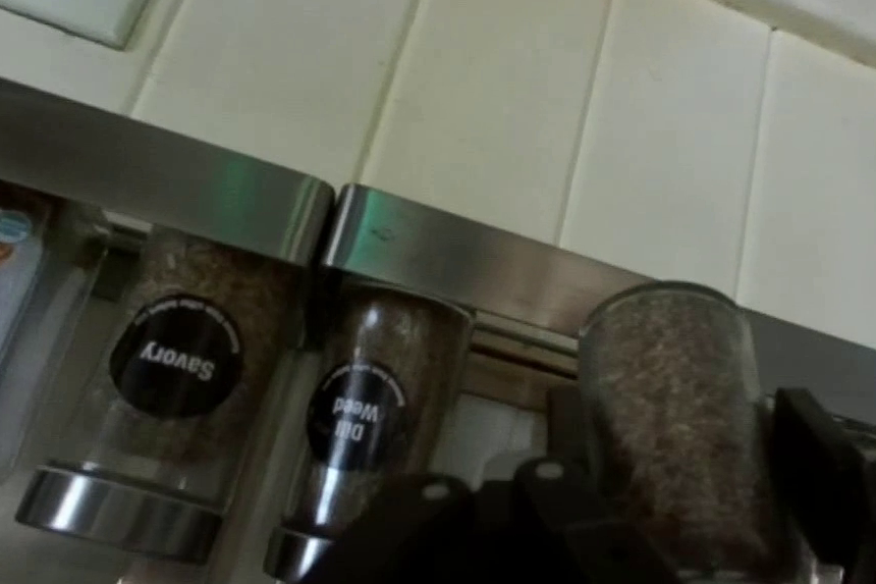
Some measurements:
Given that the Savory jar at (184, 382) won't move, must the spice bottle at (669, 422) go left or right to reach it?
left
Which way across the photo must the Dill Weed jar at (370, 411) be dragged so that it reaches the spice bottle at (669, 422)? Answer right or left.
right
